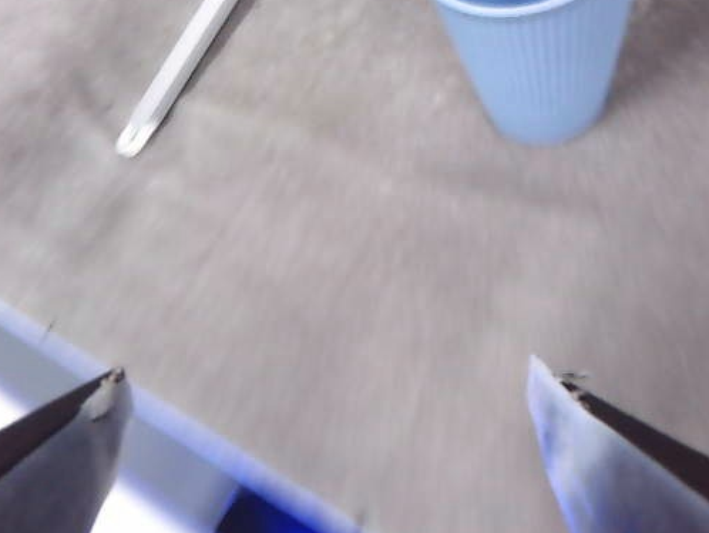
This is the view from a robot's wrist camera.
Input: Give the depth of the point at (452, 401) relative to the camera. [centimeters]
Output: 28.8
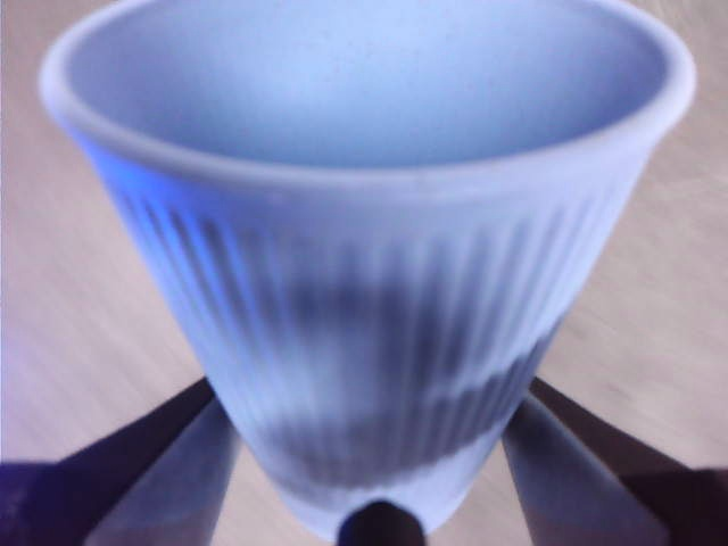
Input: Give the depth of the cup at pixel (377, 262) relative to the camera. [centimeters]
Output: 5.4
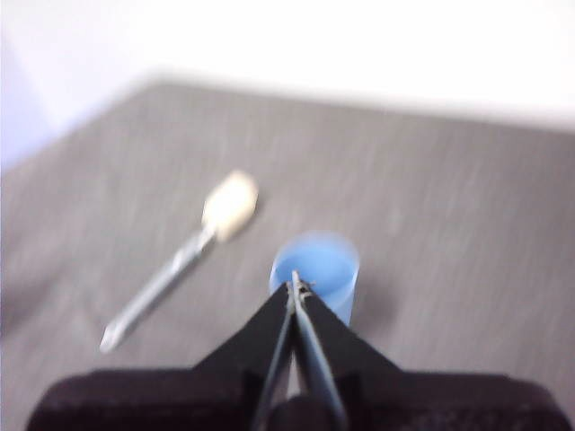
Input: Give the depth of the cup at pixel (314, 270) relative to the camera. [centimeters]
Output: 41.0
